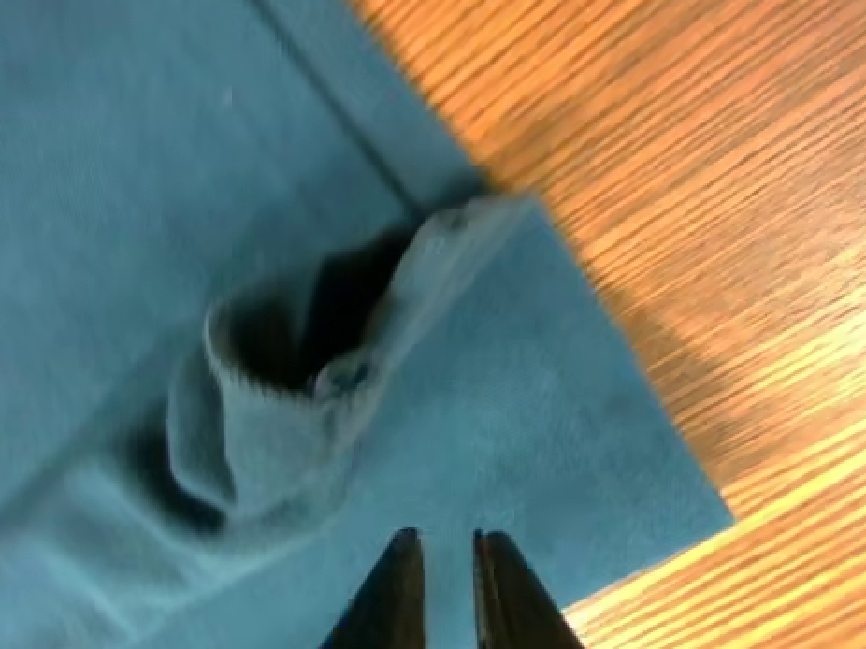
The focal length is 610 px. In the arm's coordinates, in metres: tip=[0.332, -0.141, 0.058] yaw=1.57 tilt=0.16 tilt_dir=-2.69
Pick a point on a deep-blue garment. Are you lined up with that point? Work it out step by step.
Deep-blue garment: at (212, 376)
Where the gripper would land: (481, 395)
Error right in the image ≈ -0.072 m
Error up in the image ≈ 0.004 m
Image right, in the arm's axes = (cos(yaw), sin(yaw)) = (cos(1.57), sin(1.57)) = (0.001, 1.000)
Image up, in the arm's axes = (-sin(yaw), cos(yaw)) = (-1.000, 0.001)
Move = error right * image right + error up * image up = -0.072 * (0.001, 1.000) + 0.004 * (-1.000, 0.001) = (-0.004, -0.072) m
New position = tip + move = (0.332, -0.141) + (-0.004, -0.072) = (0.328, -0.213) m
Length of the move = sqrt((-0.004)^2 + (-0.072)^2) = 0.072 m
Lined up (within 0.02 m)? 0.072 >= 0.02, so no
